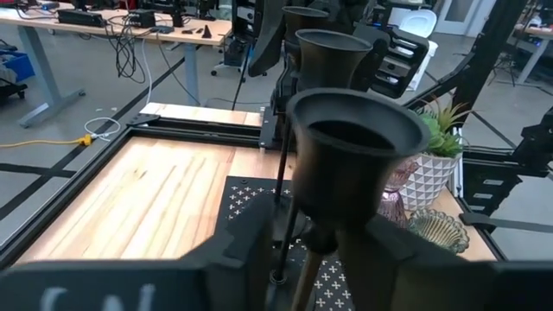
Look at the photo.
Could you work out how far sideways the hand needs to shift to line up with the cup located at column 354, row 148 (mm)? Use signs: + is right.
+7

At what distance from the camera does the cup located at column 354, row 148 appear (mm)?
63

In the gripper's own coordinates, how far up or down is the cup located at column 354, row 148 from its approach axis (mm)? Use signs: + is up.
+36

